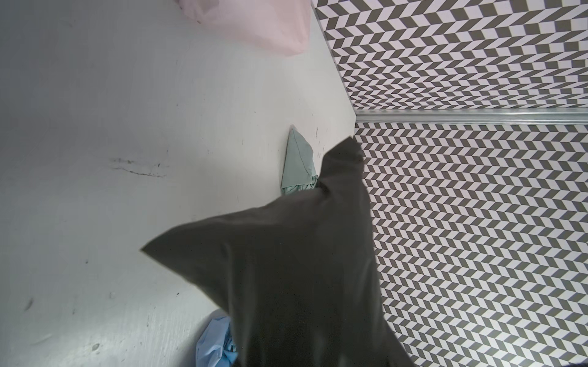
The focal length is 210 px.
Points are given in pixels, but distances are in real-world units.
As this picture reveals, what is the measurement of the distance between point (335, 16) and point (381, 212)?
543mm

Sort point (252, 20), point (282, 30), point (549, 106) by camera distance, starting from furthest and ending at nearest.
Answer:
point (549, 106)
point (282, 30)
point (252, 20)

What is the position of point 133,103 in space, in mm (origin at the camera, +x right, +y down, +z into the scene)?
(-118, -58, 138)

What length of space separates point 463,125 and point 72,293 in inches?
32.59

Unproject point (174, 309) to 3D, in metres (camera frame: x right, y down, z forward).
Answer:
(-0.121, 0.095, 0.182)

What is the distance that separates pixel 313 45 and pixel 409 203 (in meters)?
0.531

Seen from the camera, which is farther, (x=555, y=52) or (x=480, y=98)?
(x=480, y=98)

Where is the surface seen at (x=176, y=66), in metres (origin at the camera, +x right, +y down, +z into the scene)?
(-0.105, -0.095, 0.160)

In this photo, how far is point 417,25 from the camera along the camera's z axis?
0.361 meters

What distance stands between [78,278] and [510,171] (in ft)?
2.787

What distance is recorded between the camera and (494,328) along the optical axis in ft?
1.971

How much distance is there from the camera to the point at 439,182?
65.3 cm

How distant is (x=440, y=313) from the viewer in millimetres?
661

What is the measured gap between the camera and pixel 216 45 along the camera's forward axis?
7.52 inches

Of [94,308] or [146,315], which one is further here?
[146,315]

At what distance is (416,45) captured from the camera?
0.405 m

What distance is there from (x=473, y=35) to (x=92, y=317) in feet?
1.954

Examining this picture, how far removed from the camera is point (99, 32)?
11.9cm

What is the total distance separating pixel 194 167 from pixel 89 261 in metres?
0.090

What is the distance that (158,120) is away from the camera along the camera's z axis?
0.152 m

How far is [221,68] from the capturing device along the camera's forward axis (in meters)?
0.199

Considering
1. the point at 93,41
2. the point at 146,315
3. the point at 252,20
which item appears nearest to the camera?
the point at 93,41

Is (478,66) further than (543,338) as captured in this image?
No
